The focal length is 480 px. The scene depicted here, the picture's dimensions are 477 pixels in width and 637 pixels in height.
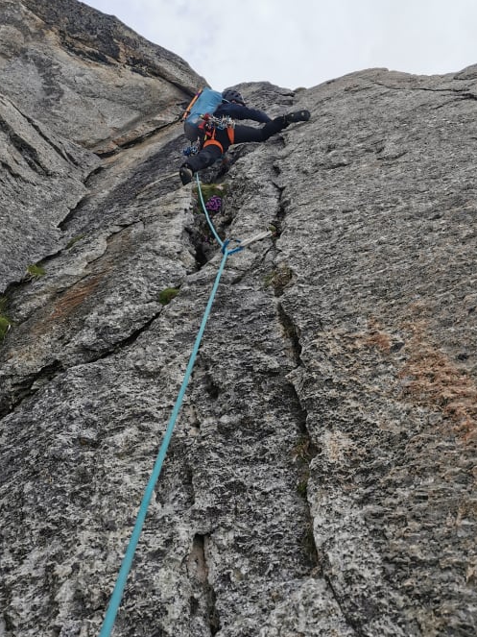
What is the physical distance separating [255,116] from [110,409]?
441 inches

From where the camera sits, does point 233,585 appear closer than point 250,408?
Yes

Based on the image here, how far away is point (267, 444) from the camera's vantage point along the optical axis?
192 inches

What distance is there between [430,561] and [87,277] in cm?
746

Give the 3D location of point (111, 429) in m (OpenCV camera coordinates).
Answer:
(-1.41, 1.25, 5.41)

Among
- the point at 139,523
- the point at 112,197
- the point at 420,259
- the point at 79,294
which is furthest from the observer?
the point at 112,197

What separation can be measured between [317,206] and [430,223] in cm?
230

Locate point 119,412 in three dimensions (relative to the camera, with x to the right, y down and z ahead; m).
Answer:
(-1.37, 1.09, 5.59)

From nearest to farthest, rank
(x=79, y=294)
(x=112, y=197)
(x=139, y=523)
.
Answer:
(x=139, y=523)
(x=79, y=294)
(x=112, y=197)

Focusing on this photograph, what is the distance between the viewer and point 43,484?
4909 millimetres

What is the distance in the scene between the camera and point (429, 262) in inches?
237

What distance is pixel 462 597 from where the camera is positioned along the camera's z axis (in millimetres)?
3035

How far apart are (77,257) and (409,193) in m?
6.38

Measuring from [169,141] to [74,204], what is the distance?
4848 millimetres

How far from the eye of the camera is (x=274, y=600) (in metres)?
3.62

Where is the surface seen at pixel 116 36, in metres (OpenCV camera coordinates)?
(-5.41, -12.54, 22.55)

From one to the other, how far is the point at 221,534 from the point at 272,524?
468 millimetres

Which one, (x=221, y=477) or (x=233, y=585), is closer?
(x=233, y=585)

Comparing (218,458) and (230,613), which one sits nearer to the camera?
(230,613)

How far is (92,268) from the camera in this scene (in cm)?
931

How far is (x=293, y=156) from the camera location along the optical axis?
11.4m

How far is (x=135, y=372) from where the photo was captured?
20.1 ft

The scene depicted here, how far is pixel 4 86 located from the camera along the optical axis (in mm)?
17499
